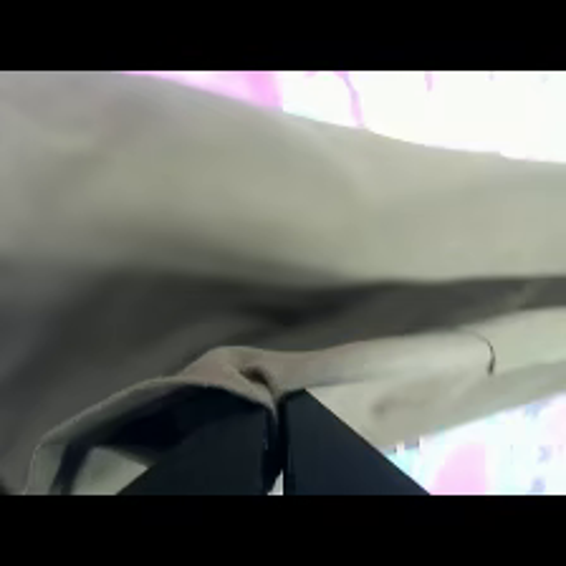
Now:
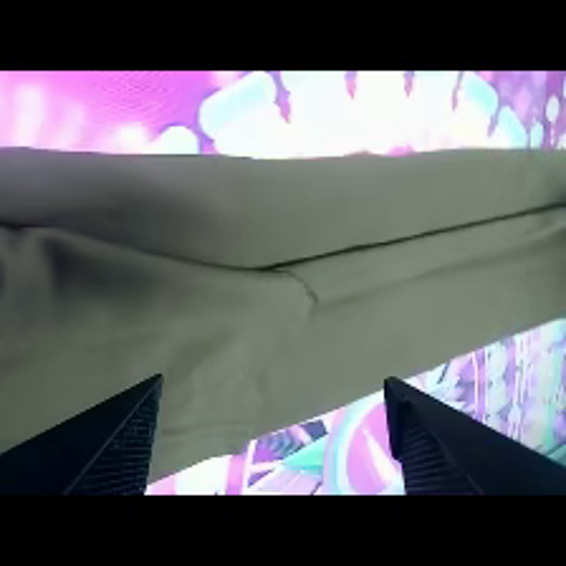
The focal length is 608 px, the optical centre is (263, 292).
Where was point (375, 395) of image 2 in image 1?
[461, 432]
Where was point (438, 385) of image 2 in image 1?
[521, 430]
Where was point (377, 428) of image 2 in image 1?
[458, 468]
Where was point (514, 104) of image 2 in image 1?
out of view
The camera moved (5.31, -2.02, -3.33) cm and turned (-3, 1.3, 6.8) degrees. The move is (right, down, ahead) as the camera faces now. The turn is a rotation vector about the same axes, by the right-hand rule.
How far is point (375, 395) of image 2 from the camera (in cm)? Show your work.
Same point in image 1: (461, 432)
Lens distortion: small
Without the rotation = (461, 432) rotated by (3, -1.3, -6.8) degrees = (457, 375)
Disparity in x = 457 − 375 = 82 px
Pixels from centre = 457 − 263 = 194 px
Depth = (focal length × move right − pixels from centre × move ahead) / disparity = (608 × 5.31 − 194 × (-3.33)) / 82 = (3228.48 − (-646.02)) / 82 = 3874.5 / 82 = 47.2 cm
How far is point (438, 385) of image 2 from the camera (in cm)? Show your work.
Same point in image 1: (521, 430)
Lens distortion: small
Without the rotation = (521, 430) rotated by (3, -1.3, -6.8) degrees = (515, 366)
Disparity in x = 515 − 438 = 77 px
Pixels from centre = 515 − 263 = 252 px
Depth = (focal length × move right − pixels from centre × move ahead) / disparity = (608 × 5.31 − 252 × (-3.33)) / 77 = (3228.48 − (-839.16)) / 77 = 4067.64 / 77 = 52.8 cm
